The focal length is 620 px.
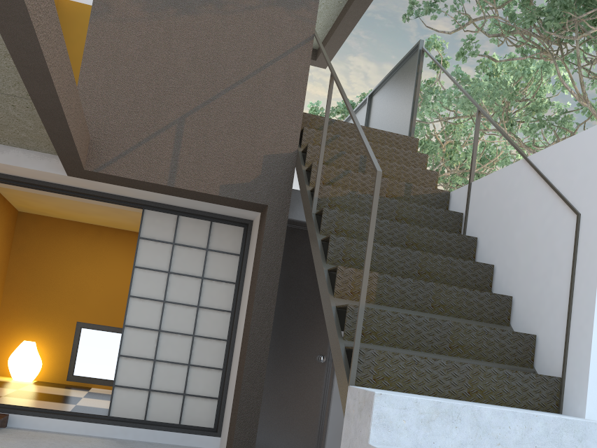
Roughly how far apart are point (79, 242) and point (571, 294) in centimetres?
628

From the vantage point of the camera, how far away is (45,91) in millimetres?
3202

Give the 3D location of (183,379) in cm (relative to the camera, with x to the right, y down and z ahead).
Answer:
(-101, 136, 529)

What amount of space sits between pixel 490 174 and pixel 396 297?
4.32ft

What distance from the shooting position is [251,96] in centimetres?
507

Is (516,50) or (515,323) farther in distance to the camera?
(516,50)

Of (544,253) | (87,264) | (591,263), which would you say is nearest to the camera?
(591,263)

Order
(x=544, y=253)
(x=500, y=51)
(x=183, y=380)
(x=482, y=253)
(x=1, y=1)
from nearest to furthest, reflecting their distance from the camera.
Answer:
(x=1, y=1)
(x=544, y=253)
(x=482, y=253)
(x=183, y=380)
(x=500, y=51)

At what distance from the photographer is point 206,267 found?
552 cm

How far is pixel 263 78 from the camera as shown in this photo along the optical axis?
5.12 m

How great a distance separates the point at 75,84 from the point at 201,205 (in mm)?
1779

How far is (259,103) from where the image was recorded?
5.07 m

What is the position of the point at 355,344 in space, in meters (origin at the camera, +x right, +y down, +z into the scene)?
(0.27, 0.57, 2.89)

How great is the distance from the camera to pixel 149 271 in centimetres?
539

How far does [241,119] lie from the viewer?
5.01m

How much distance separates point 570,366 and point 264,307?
2349mm

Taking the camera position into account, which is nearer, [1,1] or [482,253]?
[1,1]

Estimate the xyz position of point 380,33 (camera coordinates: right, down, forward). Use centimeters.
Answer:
(238, -551, 1882)

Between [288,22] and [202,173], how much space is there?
1468 millimetres

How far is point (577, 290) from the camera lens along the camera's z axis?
10.5 feet

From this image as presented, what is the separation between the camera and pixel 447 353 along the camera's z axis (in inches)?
129

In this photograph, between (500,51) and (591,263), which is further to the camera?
(500,51)

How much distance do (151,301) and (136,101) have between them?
1.69 m
